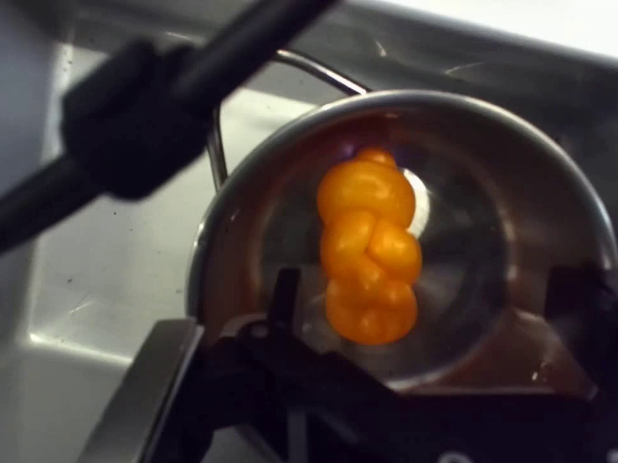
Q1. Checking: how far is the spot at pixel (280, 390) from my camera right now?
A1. 3.9 in

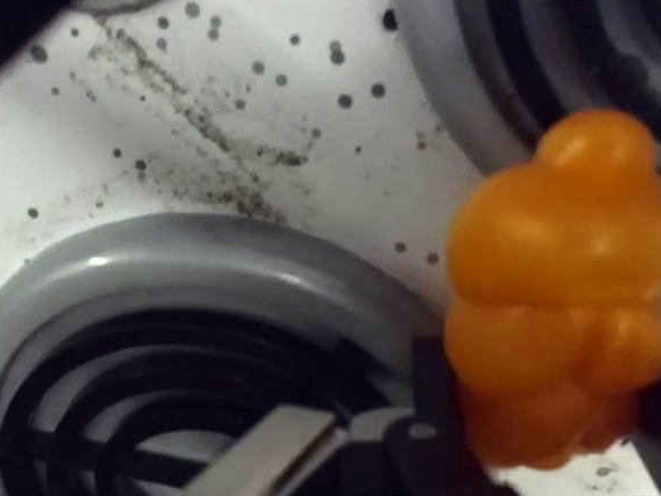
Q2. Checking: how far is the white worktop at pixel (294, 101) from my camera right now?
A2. 6.6 in

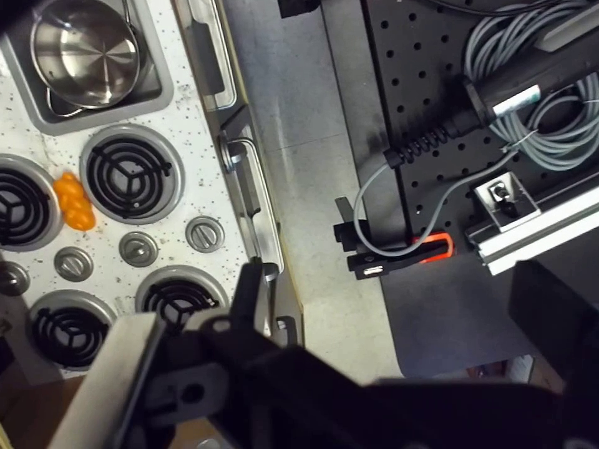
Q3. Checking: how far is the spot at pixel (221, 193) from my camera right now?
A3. 23.8 in

